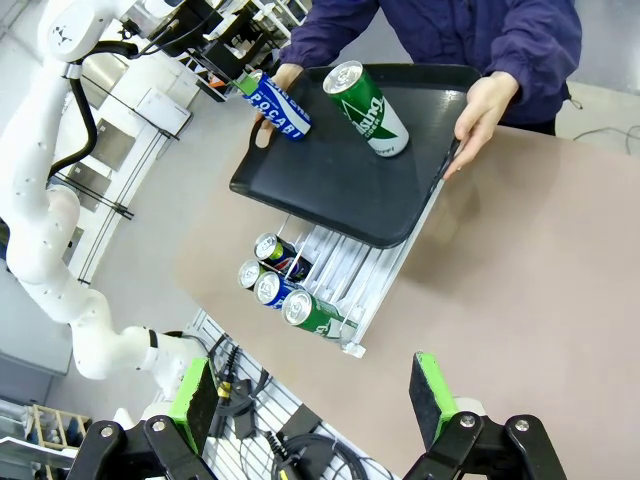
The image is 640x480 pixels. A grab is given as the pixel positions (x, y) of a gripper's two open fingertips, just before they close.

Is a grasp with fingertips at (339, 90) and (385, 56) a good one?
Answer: No

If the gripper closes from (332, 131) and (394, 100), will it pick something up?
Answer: No

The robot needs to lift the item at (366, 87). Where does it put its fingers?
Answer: [[332, 111], [379, 75]]

